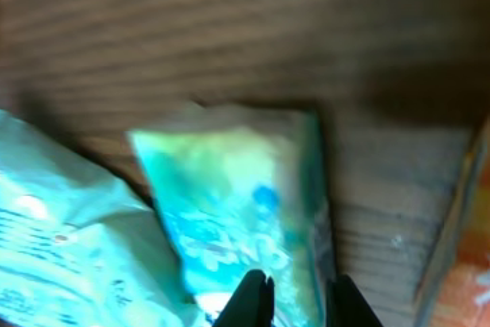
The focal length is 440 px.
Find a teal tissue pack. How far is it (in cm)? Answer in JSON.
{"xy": [49, 242], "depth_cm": 15.5}
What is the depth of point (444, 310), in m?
0.10
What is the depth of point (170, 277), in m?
0.14
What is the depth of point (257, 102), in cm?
13.9
